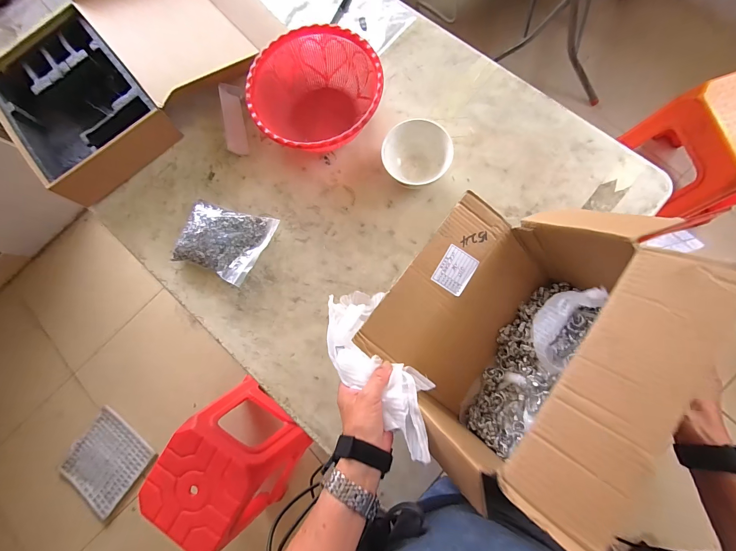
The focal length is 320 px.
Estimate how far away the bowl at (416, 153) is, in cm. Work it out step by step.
Endpoints: (380, 153), (453, 153)
Real size ≈ 13.7 cm
Size in the image = 453 - 380 = 73 px
Distance = focal length · real size / size in the image = 320 · 13.7 / 73 = 60.1 cm
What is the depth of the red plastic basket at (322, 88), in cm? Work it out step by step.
Endpoints: (245, 88), (383, 88)
Real size ≈ 27.2 cm
Size in the image = 383 - 245 = 138 px
Distance = focal length · real size / size in the image = 320 · 27.2 / 138 = 63.1 cm
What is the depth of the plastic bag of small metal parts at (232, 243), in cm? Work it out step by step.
Endpoints: (188, 218), (264, 250)
Real size ≈ 16.3 cm
Size in the image = √((264 - 188)² + (250 - 218)²) = 82 px
Distance = focal length · real size / size in the image = 320 · 16.3 / 82 = 63.6 cm
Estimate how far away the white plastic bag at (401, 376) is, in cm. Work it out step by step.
Endpoints: (332, 295), (424, 463)
Real size ≈ 26.2 cm
Size in the image = √((424 - 332)² + (463 - 295)²) = 192 px
Distance = focal length · real size / size in the image = 320 · 26.2 / 192 = 43.7 cm
